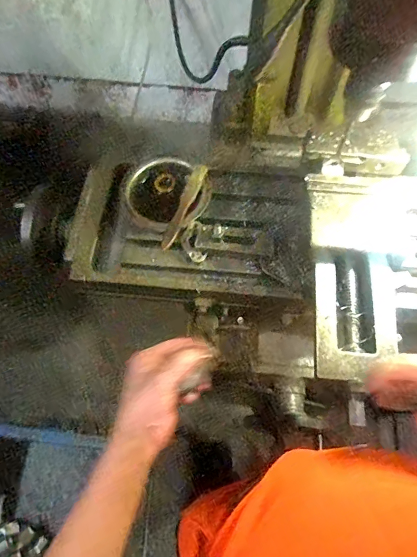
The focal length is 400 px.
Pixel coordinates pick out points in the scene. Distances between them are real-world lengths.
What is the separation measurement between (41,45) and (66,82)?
0.164 meters

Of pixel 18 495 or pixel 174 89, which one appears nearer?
pixel 18 495

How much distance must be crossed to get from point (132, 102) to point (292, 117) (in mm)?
1078

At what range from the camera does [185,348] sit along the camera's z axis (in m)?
0.401

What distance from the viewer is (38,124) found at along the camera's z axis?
204.7 cm

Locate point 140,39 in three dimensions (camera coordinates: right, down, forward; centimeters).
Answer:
(-26.3, -91.9, 155.3)

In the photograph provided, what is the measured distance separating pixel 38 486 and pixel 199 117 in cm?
154.4

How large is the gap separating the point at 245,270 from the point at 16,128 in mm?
1924

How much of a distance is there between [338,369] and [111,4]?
5.126 ft

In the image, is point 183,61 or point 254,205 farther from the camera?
point 183,61

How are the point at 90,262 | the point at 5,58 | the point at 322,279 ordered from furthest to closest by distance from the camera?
the point at 5,58, the point at 90,262, the point at 322,279

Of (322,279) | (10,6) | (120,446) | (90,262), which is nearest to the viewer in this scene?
(120,446)

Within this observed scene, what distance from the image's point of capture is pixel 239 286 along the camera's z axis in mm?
600

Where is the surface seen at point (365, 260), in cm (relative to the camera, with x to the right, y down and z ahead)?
(19.6, -2.3, 50.5)

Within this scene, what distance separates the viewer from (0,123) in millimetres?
2023

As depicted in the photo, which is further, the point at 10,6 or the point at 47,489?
the point at 10,6

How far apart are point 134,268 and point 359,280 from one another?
32.5 centimetres

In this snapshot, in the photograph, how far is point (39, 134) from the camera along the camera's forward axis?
2064 millimetres

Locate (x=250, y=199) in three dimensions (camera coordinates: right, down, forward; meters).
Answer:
(0.069, -0.128, 0.656)

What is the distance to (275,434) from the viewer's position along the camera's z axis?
0.715m

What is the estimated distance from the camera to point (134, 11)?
146.5cm

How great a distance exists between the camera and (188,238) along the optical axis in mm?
609

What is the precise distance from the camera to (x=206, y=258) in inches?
24.06
